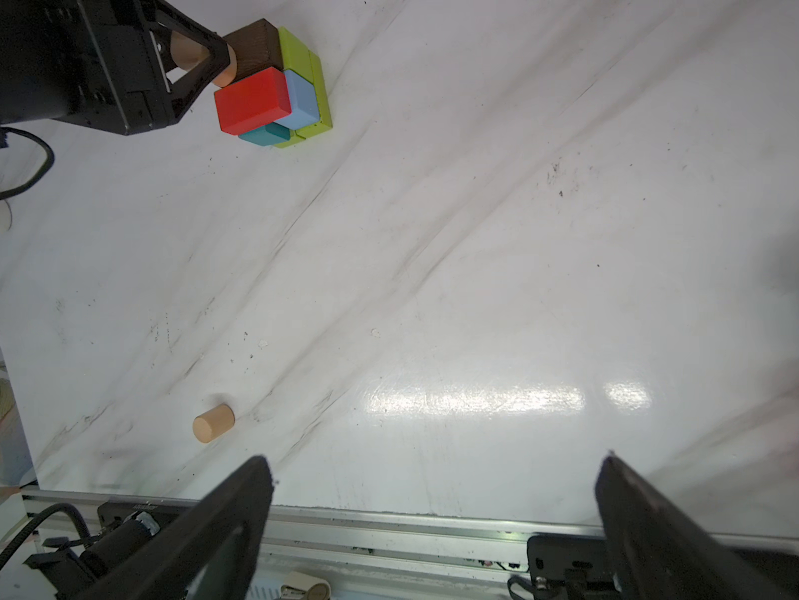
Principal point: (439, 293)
Tell me the x, y, z offset in centimetres from the gripper's fingertips to the tan cylinder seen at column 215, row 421, along camera axes x forward, y right, z up.
[27.8, -24.0, -9.2]
